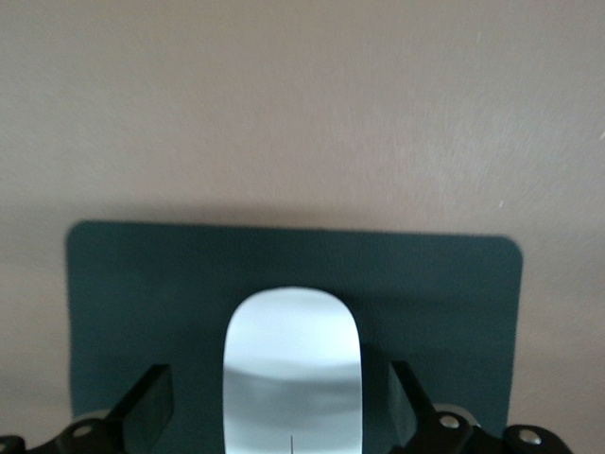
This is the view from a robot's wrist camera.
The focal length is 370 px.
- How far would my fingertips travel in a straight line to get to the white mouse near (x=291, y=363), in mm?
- Roughly 15 millimetres.
